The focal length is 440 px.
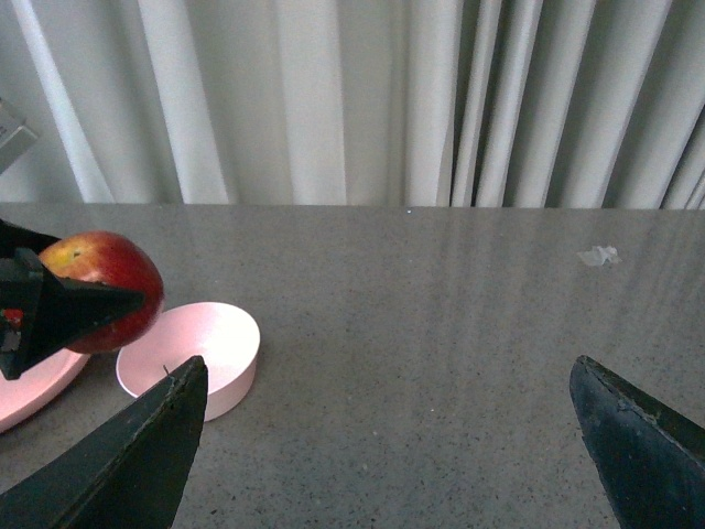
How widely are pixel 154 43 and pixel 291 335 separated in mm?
428

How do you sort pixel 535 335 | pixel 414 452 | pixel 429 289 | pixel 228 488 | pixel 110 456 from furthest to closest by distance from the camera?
pixel 429 289 → pixel 535 335 → pixel 414 452 → pixel 228 488 → pixel 110 456

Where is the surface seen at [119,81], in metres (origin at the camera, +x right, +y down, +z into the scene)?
(-0.332, -0.269, 0.618)

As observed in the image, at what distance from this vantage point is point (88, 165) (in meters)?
0.68

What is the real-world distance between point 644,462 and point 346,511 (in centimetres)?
26.6

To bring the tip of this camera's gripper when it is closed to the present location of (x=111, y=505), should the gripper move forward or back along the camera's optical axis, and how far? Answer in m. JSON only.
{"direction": "back", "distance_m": 0.034}

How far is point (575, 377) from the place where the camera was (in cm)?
9.9

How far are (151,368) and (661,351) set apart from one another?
485 millimetres

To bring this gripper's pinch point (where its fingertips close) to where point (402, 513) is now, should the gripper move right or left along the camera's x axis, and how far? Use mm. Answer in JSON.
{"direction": "right", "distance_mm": 26}

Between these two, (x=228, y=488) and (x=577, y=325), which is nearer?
(x=228, y=488)

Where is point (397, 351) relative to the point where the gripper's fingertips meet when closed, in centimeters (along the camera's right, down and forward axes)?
(3.5, 5.7, 33.0)

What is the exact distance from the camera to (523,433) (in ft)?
1.16

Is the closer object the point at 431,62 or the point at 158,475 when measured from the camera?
the point at 158,475

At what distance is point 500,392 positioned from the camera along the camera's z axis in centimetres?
38.7

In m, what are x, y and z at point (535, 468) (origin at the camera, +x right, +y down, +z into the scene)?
(0.138, 0.150, 0.328)

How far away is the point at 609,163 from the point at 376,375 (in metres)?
0.49

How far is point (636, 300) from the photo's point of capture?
497 mm

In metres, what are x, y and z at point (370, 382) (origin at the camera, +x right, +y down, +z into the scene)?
(0.016, 0.102, 0.397)

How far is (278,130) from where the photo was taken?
65.9 centimetres

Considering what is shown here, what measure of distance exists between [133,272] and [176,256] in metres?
0.35

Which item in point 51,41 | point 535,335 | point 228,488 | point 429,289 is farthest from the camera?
point 51,41

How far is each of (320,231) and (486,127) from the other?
11.31 inches

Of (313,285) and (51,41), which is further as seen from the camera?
(51,41)

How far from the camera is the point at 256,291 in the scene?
510 millimetres

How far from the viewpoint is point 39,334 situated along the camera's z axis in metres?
0.20

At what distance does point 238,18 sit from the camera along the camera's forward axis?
1.887 ft

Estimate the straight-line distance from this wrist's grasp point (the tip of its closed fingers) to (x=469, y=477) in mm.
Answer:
269
